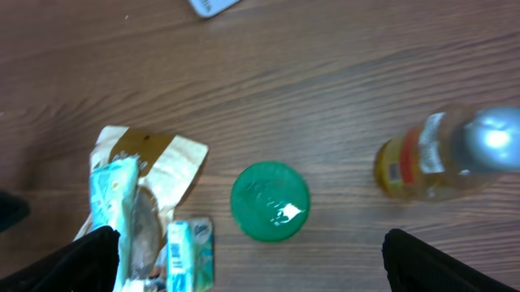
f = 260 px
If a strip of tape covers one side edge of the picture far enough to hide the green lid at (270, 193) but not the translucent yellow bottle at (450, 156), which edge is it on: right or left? Left
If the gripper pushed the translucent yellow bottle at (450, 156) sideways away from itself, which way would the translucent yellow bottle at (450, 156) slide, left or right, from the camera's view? Right
